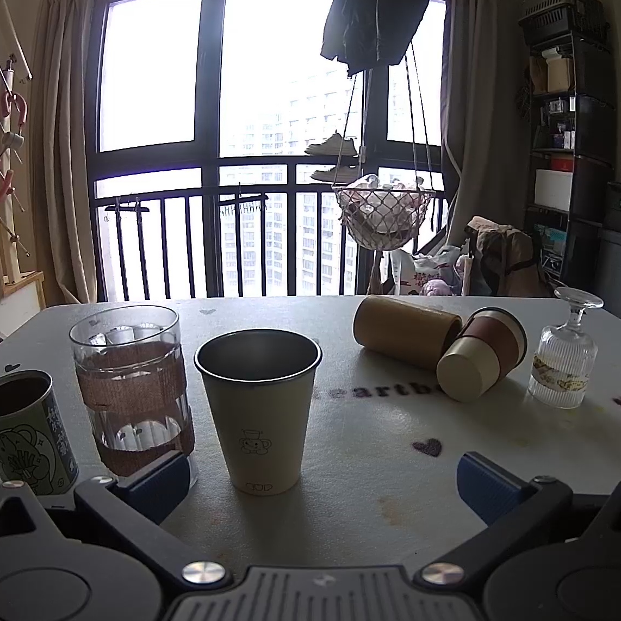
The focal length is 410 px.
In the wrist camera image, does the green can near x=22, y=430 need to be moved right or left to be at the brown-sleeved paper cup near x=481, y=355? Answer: right
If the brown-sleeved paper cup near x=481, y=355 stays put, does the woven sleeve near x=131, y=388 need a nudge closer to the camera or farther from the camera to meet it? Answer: farther
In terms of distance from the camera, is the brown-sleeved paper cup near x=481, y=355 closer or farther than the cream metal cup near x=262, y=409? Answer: farther
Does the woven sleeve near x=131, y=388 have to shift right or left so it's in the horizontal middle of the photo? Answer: right
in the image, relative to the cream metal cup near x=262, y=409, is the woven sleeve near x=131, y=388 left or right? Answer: left
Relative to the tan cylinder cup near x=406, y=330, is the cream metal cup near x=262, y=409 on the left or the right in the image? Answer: left
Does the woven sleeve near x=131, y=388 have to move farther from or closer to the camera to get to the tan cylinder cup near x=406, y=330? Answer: farther
